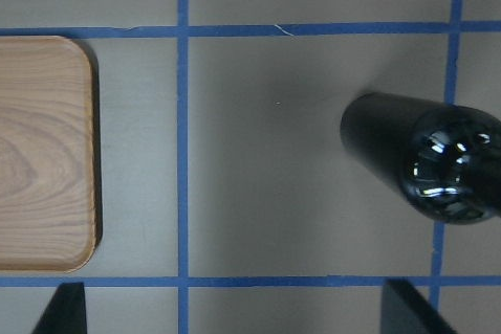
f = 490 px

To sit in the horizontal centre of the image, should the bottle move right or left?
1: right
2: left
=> 2
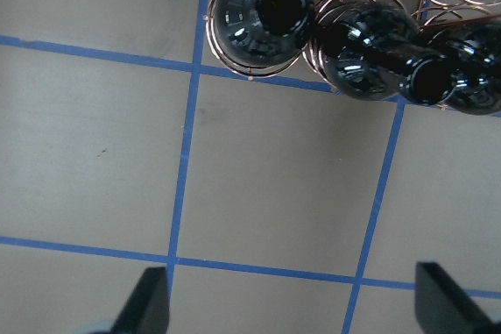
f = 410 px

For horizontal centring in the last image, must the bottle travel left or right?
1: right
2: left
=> 2
